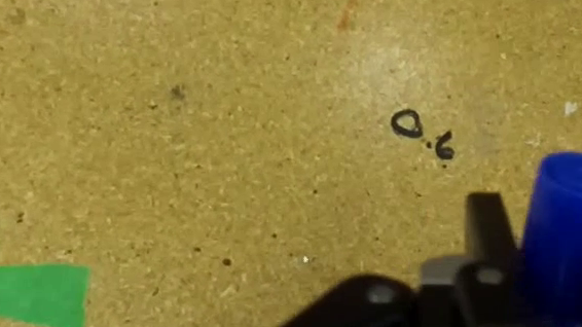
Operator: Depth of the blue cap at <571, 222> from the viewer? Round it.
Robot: 5 in.
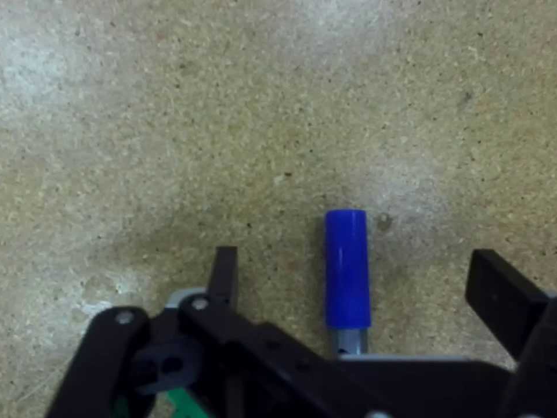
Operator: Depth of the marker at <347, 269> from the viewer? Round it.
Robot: 7 in.
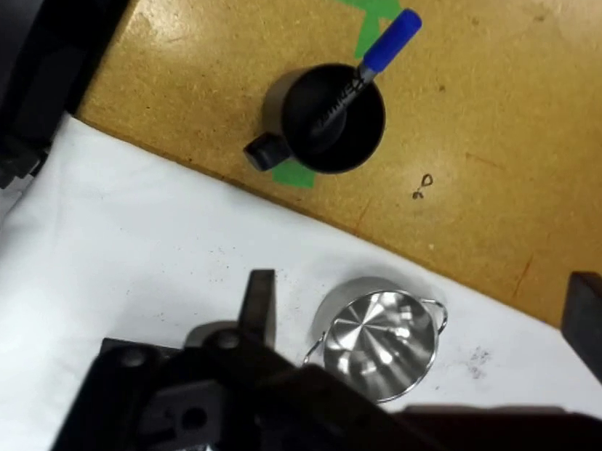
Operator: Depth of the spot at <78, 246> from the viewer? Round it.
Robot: 18 in.
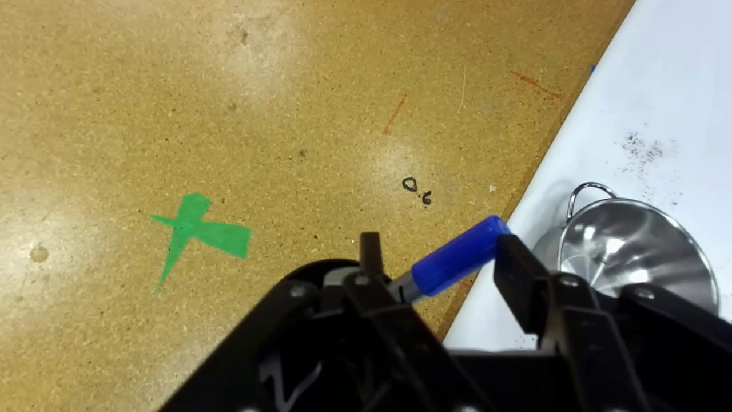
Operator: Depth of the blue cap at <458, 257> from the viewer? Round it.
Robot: 7 in.
